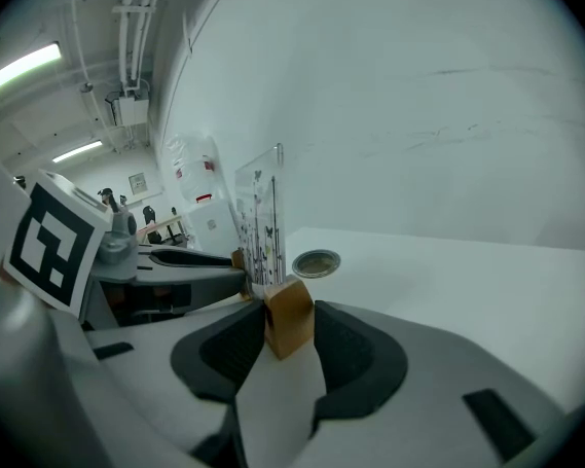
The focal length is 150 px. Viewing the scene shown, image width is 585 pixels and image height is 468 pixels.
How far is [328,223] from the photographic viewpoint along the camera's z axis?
0.550 metres

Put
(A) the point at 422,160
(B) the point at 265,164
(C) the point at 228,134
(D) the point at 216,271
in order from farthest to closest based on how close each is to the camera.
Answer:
(C) the point at 228,134 → (A) the point at 422,160 → (D) the point at 216,271 → (B) the point at 265,164

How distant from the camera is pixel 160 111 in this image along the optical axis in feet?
5.118

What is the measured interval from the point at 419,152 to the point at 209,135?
1131 millimetres

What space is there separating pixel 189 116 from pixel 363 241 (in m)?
1.550

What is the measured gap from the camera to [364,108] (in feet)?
1.023

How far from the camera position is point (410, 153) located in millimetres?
297

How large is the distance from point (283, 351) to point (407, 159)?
44.5 centimetres

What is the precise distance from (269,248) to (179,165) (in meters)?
1.055

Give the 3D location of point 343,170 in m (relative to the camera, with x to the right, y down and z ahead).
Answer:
(0.155, -0.189, 0.431)

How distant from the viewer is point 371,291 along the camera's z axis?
15.4cm

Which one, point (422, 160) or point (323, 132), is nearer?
point (422, 160)

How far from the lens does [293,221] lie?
666mm

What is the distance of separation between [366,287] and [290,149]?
52.0 centimetres

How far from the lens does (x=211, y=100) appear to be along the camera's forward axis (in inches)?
26.91

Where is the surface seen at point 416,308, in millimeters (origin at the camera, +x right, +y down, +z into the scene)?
(117, 71, 119)

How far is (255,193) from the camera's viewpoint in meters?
0.108

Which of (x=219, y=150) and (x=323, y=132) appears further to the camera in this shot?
(x=219, y=150)

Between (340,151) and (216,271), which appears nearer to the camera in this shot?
(216,271)

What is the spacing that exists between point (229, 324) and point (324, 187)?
49.4 cm

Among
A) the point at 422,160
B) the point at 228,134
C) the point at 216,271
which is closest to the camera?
the point at 216,271

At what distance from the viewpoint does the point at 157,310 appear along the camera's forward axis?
0.088 metres

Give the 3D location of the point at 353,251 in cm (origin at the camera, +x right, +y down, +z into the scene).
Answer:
(9.3, 2.7, 23.0)
